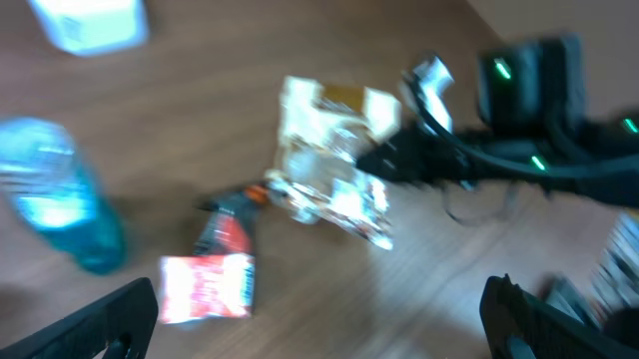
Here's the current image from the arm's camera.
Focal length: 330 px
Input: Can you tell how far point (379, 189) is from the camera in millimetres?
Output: 394 mm
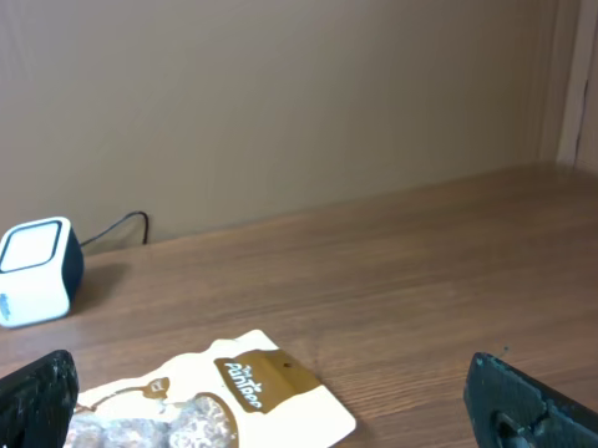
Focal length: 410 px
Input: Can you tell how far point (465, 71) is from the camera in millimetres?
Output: 609 mm
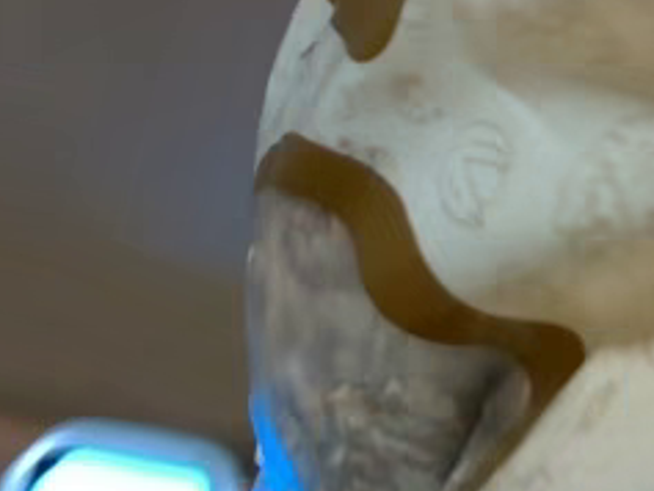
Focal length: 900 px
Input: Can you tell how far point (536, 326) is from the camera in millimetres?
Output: 68 mm
